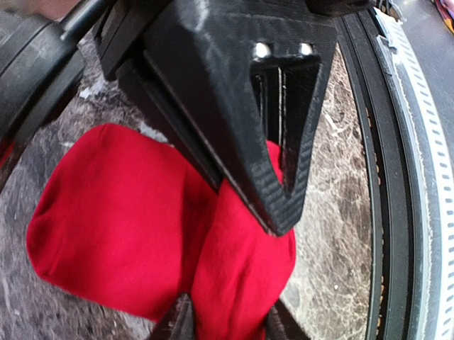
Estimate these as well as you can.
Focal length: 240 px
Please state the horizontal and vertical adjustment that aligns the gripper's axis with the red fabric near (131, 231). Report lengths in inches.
left 1.6 inches / up 0.8 inches
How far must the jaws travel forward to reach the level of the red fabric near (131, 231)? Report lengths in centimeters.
1.7 centimeters
